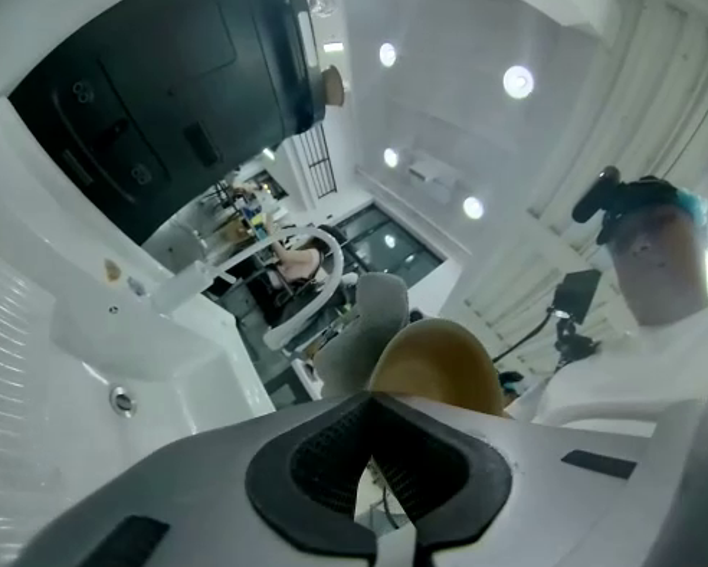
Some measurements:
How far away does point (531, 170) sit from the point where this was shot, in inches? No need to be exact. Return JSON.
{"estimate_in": 50}
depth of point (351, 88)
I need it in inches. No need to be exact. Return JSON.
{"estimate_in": 175}
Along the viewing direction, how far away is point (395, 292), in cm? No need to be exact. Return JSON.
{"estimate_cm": 15}
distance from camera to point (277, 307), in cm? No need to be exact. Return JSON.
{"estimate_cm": 159}
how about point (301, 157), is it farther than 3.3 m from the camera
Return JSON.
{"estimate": true}
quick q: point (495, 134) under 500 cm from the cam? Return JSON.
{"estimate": true}
